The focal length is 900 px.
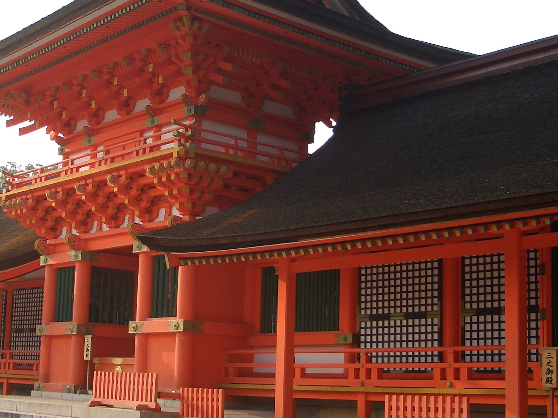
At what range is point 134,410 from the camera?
1392cm

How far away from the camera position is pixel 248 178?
16801mm

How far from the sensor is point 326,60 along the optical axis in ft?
57.3

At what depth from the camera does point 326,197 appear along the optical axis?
1372 cm

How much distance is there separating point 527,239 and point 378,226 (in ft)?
5.78

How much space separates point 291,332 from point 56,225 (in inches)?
306

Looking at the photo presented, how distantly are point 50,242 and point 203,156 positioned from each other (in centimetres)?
538

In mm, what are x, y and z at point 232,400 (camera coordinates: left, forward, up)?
(865, 16890, -3548)

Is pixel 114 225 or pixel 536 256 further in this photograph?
pixel 114 225

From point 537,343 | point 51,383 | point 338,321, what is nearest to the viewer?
point 537,343

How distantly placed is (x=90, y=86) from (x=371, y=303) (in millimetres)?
7577

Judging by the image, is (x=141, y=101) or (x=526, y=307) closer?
(x=526, y=307)

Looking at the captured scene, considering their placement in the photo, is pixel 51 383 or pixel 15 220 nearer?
pixel 51 383

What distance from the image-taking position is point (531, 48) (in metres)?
15.0

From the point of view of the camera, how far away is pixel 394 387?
1362cm

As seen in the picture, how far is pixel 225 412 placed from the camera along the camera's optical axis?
50.7ft

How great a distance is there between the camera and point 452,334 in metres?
13.8

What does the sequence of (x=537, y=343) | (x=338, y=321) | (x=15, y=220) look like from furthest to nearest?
(x=15, y=220) → (x=338, y=321) → (x=537, y=343)

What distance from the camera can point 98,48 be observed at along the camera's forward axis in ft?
56.4

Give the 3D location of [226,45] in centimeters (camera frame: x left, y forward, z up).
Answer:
(94, 1610, 295)

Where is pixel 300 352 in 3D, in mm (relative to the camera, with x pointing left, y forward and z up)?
(-366, 15502, -2434)

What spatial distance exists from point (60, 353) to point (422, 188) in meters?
9.86

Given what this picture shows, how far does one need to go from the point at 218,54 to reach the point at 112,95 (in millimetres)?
3263
